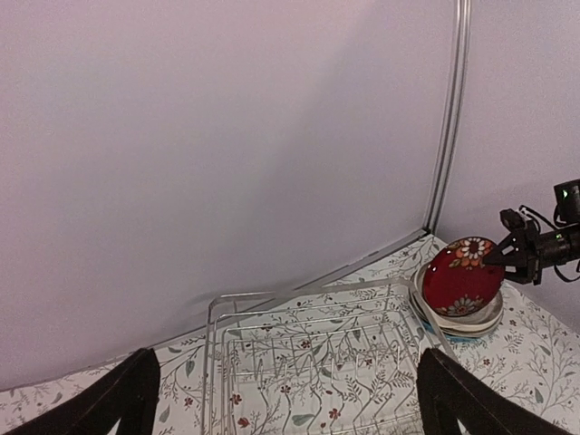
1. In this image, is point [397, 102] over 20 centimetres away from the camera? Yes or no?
Yes
